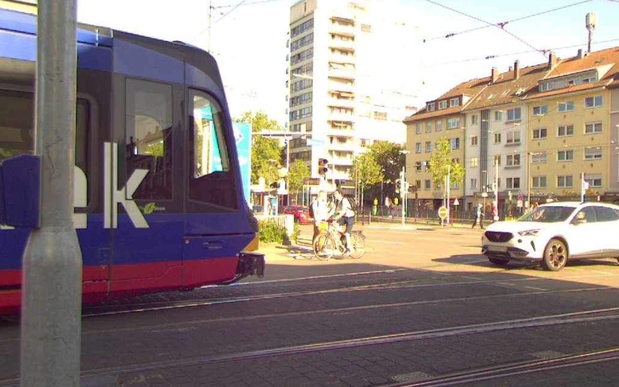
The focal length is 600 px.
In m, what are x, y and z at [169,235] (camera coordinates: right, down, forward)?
(-1.69, 0.49, 7.21)

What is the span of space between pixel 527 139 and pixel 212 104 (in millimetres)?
70495

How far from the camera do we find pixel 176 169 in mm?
7219

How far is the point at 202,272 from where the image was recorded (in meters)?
7.62

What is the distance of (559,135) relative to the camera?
68.3 meters

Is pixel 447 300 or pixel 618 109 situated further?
pixel 618 109

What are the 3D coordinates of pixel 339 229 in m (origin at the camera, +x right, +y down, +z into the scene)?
(0.82, 0.96, 16.45)

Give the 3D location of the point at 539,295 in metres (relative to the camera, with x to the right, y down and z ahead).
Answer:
(3.37, 1.44, 8.70)

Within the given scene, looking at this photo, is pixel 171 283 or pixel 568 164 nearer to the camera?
pixel 171 283

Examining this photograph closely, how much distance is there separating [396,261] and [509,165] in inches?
2572

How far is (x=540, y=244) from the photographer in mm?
13179

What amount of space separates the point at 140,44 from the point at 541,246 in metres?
9.81

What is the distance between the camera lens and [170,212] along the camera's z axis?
23.8 feet

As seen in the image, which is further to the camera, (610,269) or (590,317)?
(610,269)

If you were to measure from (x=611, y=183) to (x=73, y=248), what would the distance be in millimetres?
65835

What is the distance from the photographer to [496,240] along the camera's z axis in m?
13.8

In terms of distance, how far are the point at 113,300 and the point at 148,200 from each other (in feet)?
5.38

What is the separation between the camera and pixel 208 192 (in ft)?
25.0

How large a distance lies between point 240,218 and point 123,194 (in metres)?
1.65

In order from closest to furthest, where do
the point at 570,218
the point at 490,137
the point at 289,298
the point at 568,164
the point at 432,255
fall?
the point at 289,298
the point at 570,218
the point at 432,255
the point at 568,164
the point at 490,137

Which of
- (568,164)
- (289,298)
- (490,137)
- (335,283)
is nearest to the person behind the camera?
(289,298)

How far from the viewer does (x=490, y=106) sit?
7741 cm

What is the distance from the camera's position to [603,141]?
63.7 meters
